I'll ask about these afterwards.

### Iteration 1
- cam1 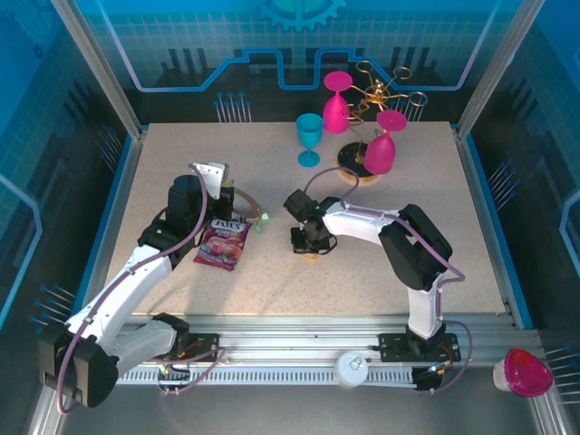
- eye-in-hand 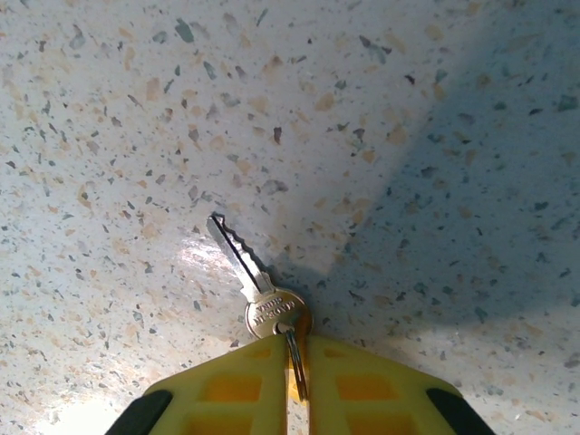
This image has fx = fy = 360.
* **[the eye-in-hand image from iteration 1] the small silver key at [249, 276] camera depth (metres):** 0.091

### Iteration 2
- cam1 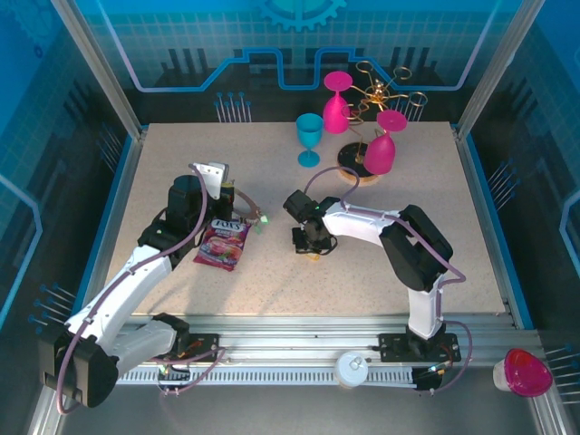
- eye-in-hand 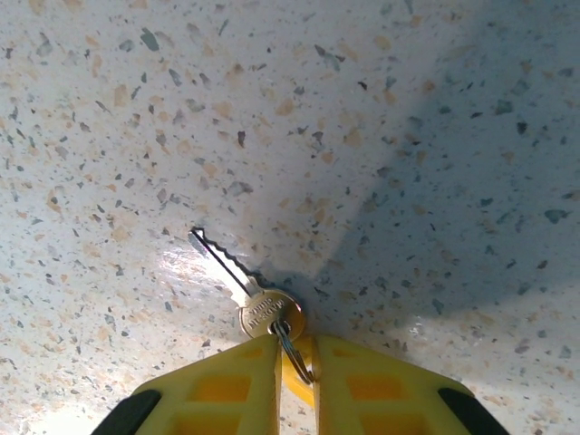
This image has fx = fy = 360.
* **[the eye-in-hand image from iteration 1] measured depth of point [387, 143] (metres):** 0.074
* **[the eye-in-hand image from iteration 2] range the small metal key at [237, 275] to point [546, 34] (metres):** 0.085
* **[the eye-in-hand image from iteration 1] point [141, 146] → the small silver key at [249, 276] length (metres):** 0.042
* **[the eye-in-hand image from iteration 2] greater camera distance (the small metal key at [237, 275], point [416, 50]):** small metal key at [237, 275]
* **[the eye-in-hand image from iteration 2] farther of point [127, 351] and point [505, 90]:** point [127, 351]
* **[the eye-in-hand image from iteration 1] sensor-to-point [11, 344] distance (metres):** 0.122
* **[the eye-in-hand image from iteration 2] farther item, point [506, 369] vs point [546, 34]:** point [506, 369]
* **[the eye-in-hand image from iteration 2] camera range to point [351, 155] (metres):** 0.079
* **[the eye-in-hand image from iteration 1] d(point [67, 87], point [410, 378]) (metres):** 0.101
